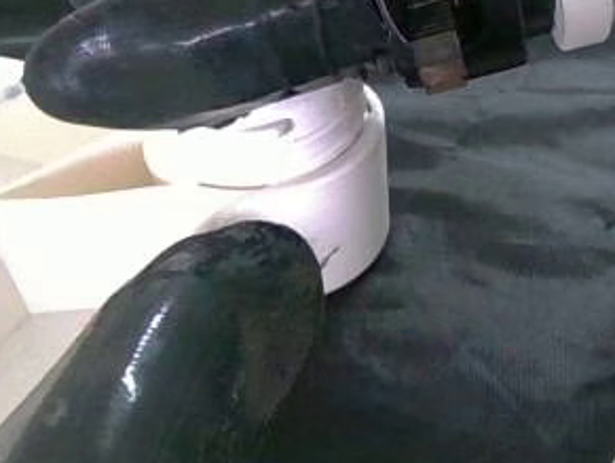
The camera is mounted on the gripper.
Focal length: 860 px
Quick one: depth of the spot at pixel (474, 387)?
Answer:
About 7.5 in from the camera.
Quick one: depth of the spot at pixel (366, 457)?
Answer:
About 7.2 in from the camera.
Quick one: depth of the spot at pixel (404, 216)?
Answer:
About 9.3 in from the camera.
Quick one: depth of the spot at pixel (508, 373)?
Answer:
About 7.6 in from the camera.
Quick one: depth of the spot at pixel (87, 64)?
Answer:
About 5.7 in from the camera.
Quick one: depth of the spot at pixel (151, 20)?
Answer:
About 5.6 in from the camera.
